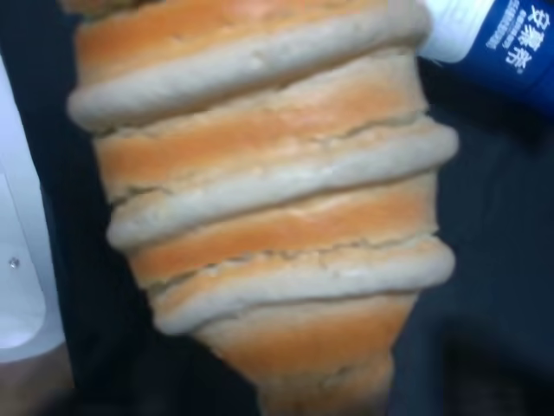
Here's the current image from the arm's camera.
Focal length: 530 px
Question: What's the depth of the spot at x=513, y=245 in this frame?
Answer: 33.2 cm

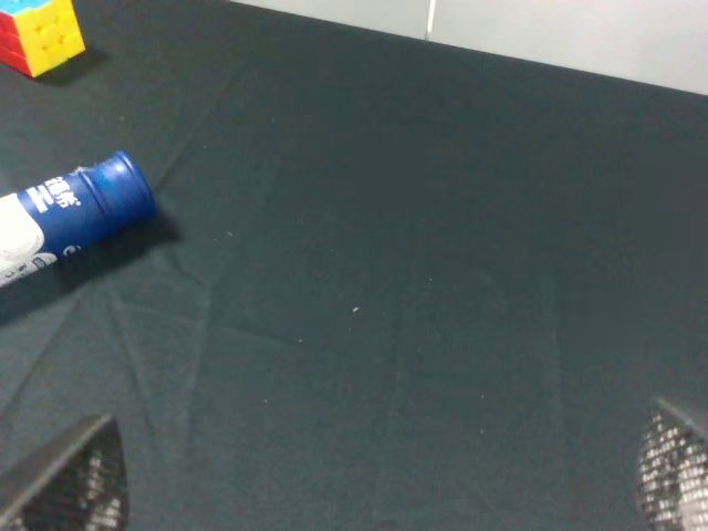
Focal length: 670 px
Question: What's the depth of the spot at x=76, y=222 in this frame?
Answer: 44.2 cm

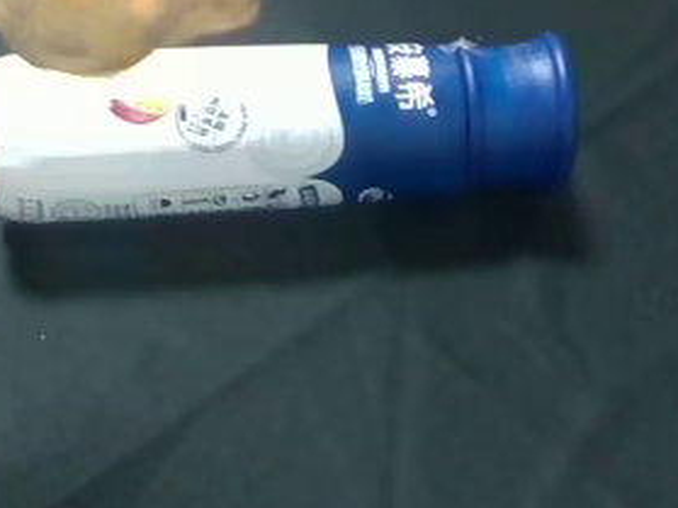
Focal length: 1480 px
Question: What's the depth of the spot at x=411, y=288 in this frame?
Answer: 46.7 cm

